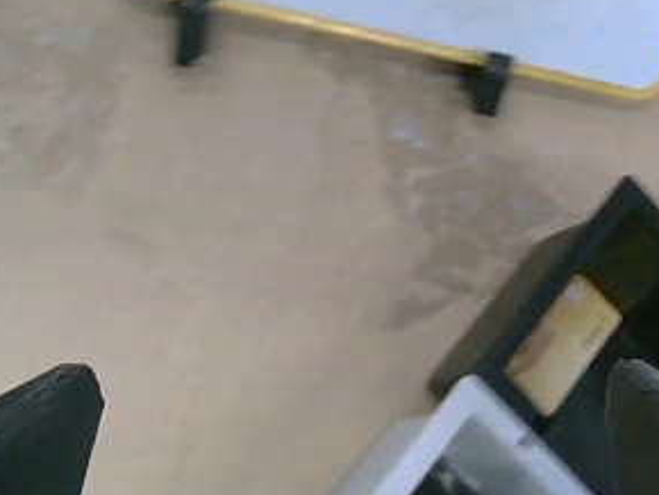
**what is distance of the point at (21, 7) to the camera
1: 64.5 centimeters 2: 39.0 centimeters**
2: 39.0 centimeters

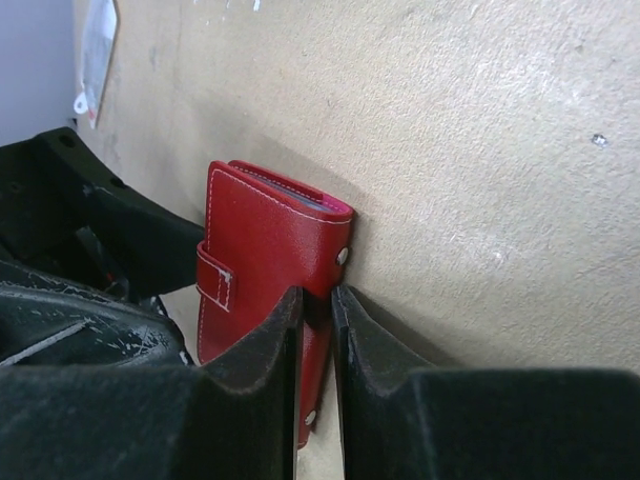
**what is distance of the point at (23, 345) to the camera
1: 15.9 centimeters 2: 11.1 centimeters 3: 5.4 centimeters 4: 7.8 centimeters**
1: 15.9 centimeters

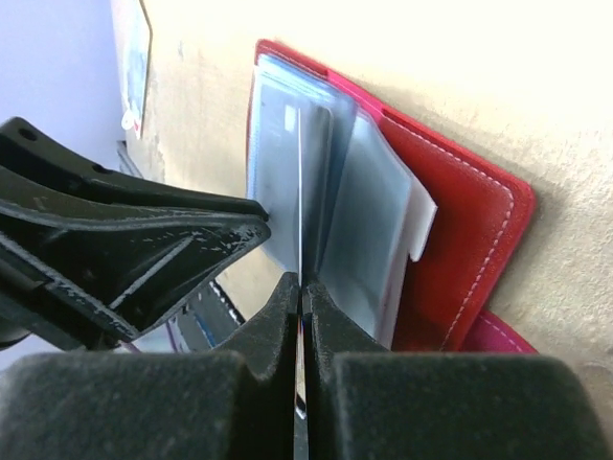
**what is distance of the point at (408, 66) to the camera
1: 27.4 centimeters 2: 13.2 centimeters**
2: 13.2 centimeters

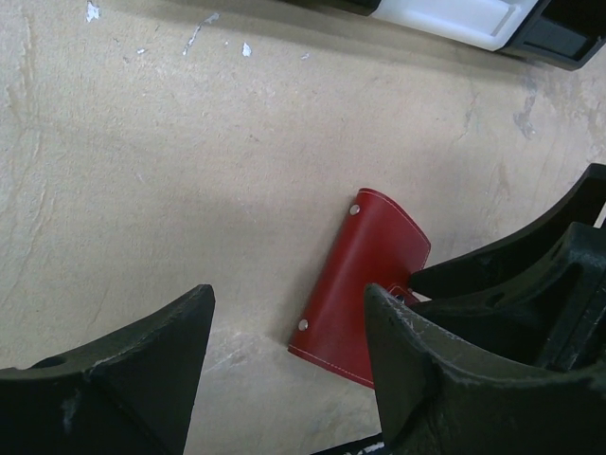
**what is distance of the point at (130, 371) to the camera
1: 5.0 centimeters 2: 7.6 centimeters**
2: 7.6 centimeters

